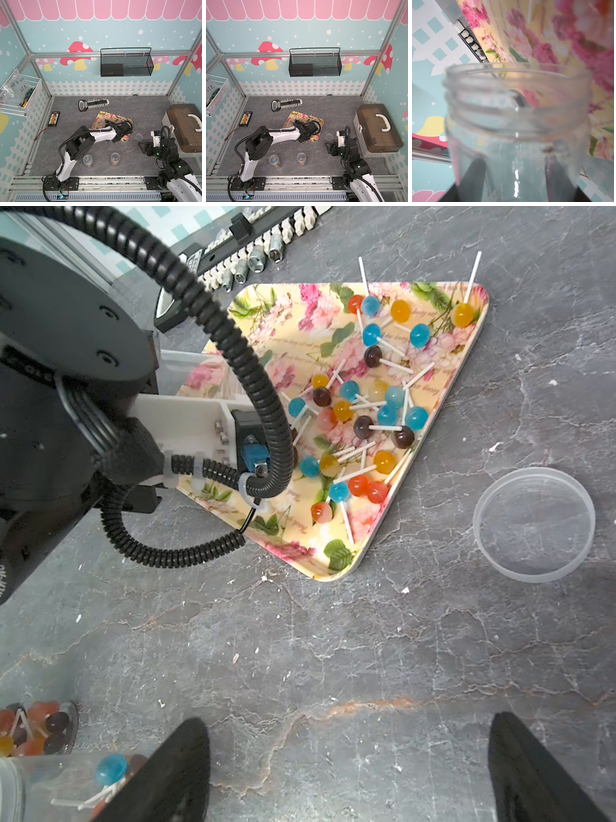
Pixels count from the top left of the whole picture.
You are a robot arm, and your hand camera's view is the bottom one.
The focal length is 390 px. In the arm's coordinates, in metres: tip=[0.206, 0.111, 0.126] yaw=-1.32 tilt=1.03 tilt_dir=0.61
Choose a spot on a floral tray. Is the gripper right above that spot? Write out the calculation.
Floral tray: pixel (339, 557)
Spot straight below the gripper: (471, 746)
Gap right in the image ≈ -0.071 m
Gap up in the image ≈ 0.102 m
Image right, in the arm's axes = (cos(yaw), sin(yaw)) = (cos(-1.32), sin(-1.32)) = (0.248, -0.969)
Image up, in the arm's axes = (-sin(yaw), cos(yaw)) = (0.969, 0.248)
Move = gap right × image right + gap up × image up = -0.071 × (0.248, -0.969) + 0.102 × (0.969, 0.248) = (0.081, 0.094) m
Goal = tip + move = (0.206, 0.111) + (0.081, 0.094) = (0.287, 0.205) m
Length of the move = √(0.081² + 0.094²) = 0.124 m
Lined up (within 0.02 m)? 0.124 ≥ 0.02, so no
